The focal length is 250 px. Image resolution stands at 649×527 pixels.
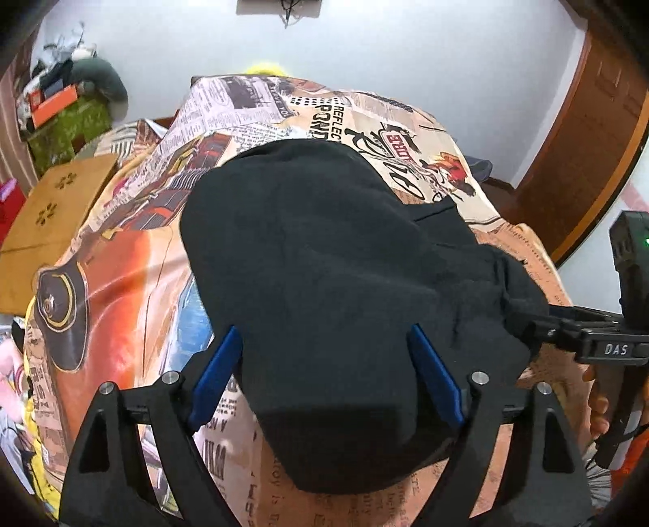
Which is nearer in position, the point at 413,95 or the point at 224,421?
the point at 224,421

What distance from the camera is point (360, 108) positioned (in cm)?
51.9

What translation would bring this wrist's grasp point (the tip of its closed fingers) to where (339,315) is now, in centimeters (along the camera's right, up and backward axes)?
(0.7, 1.0, 1.7)

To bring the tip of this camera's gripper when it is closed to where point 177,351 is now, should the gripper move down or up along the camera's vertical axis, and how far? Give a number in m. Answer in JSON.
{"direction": "down", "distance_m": 0.049}

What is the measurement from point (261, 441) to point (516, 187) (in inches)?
94.20

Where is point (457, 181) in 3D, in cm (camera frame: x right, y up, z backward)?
(30.4, 18.4, -49.7)

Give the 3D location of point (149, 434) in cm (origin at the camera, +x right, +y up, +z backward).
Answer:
(-14.0, -13.7, -12.3)

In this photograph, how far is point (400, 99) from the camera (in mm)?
1175

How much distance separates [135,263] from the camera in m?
0.213

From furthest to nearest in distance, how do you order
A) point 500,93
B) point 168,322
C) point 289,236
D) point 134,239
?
1. point 500,93
2. point 134,239
3. point 168,322
4. point 289,236

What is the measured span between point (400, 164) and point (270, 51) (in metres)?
1.088

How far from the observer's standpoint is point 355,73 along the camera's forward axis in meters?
1.044

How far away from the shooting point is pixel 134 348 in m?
0.173

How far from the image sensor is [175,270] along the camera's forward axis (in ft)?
0.757

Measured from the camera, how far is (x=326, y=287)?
0.121 m

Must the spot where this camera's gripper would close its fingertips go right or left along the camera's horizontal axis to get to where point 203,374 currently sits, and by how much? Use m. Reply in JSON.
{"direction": "left", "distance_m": 0.041}

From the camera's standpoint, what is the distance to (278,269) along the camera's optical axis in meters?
0.125

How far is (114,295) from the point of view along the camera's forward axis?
184 mm

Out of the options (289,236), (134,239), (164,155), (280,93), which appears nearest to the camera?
(289,236)

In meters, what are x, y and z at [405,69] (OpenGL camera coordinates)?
(0.441, 1.054, -1.018)

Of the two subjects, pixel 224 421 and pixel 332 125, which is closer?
pixel 224 421

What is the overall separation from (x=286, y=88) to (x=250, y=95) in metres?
0.119

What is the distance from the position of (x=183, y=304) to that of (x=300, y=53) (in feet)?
4.286

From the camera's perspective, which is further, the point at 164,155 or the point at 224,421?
the point at 164,155

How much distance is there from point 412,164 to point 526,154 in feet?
6.281

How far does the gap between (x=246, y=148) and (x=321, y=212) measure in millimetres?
326

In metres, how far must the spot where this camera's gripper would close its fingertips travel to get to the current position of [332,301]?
0.021
